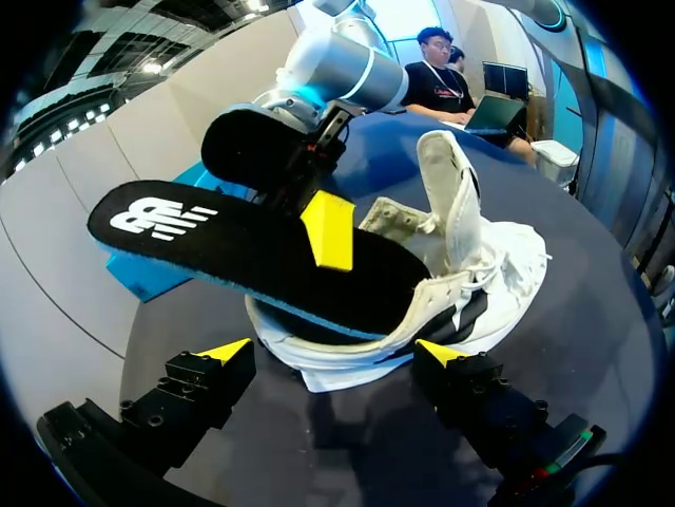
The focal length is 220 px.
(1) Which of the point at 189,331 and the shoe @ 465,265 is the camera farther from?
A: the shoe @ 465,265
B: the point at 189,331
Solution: B: the point at 189,331
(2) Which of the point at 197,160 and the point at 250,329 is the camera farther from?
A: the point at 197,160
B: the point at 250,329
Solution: A: the point at 197,160
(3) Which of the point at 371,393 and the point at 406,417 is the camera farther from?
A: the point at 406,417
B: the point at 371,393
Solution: B: the point at 371,393
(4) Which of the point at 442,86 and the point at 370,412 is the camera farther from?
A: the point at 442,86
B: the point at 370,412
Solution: A: the point at 442,86
